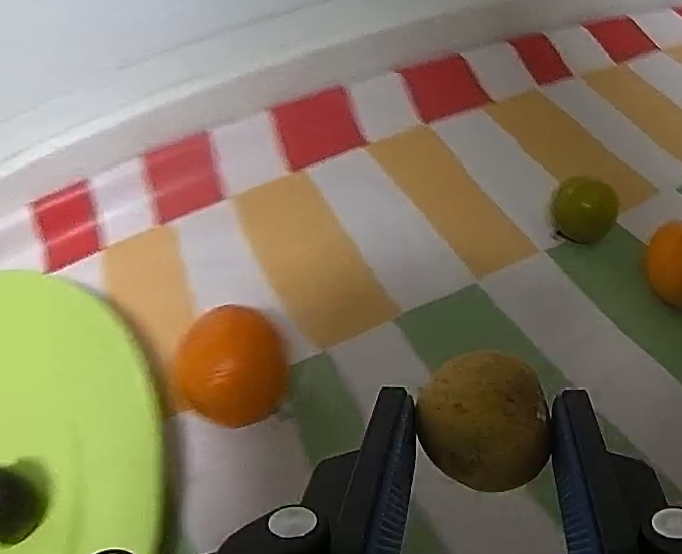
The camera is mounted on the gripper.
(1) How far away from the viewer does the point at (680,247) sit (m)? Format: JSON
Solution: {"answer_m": 0.197}
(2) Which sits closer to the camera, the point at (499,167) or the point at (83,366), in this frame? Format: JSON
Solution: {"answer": "point at (83,366)"}
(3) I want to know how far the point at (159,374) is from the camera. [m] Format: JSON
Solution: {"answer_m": 0.229}
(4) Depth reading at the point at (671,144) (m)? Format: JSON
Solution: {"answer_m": 0.277}
